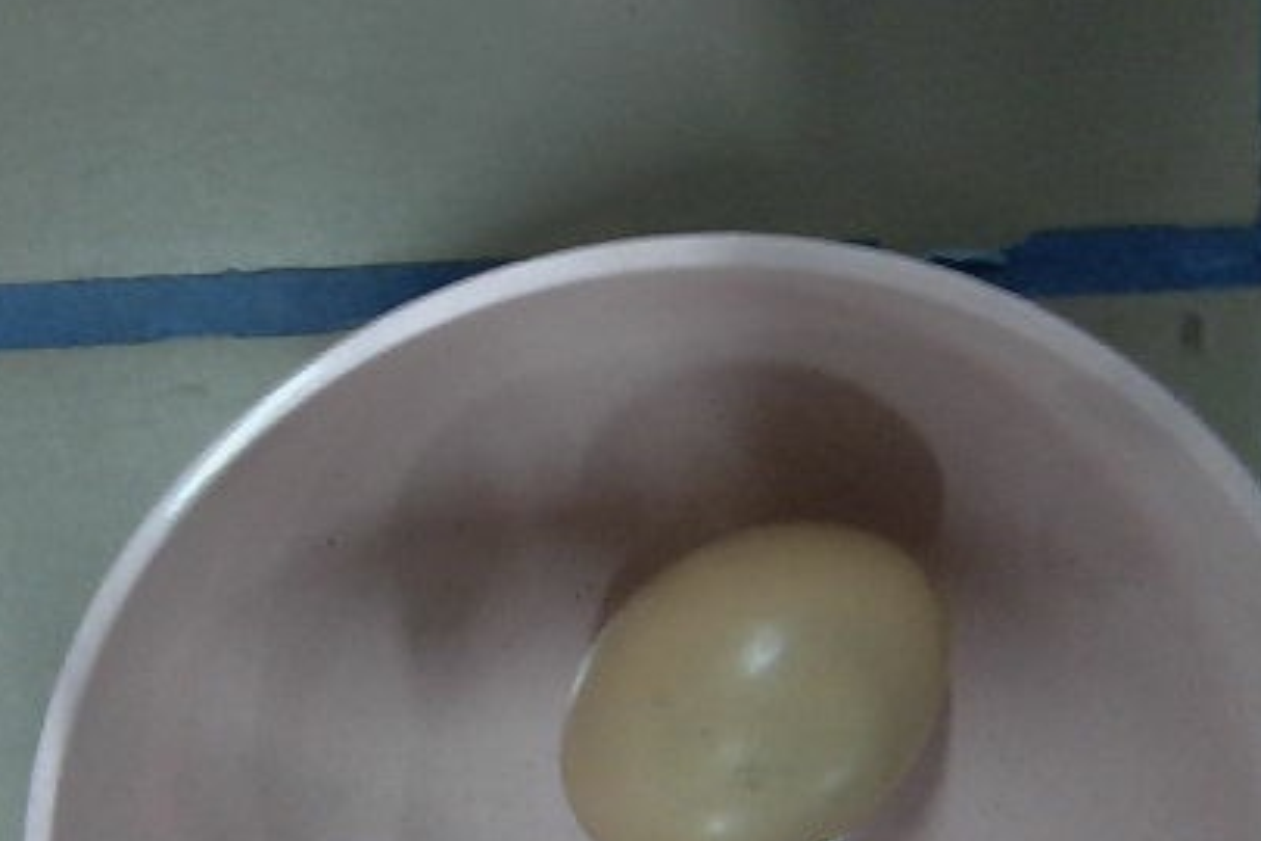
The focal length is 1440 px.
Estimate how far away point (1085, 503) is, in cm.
17.5
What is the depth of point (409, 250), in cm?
19.8
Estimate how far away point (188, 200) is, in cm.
19.7
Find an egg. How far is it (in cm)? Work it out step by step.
Pixel: (717, 752)
Endpoints: (641, 588), (868, 815)
Size in the image = sqrt((868 - 641)**2 + (815 - 588)**2) = 321 px
True size ~ 4.2 cm
Depth = focal length * true size / size in the image = 1440 * 4.2 / 321 = 18.8 cm
